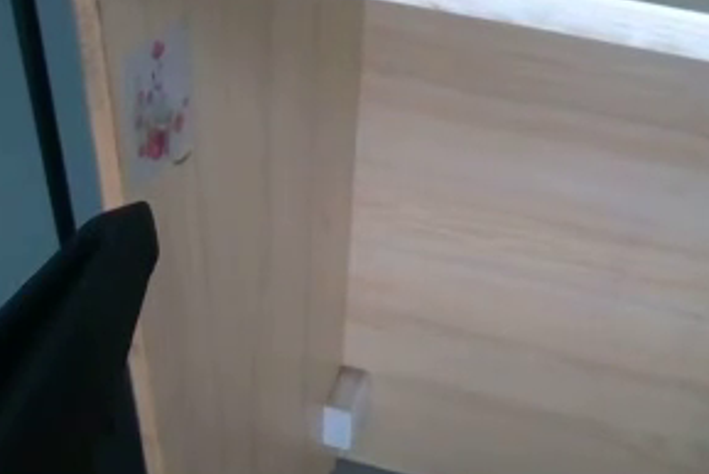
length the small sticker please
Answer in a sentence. Measured end to end, the small sticker is approximately 8.4 cm.
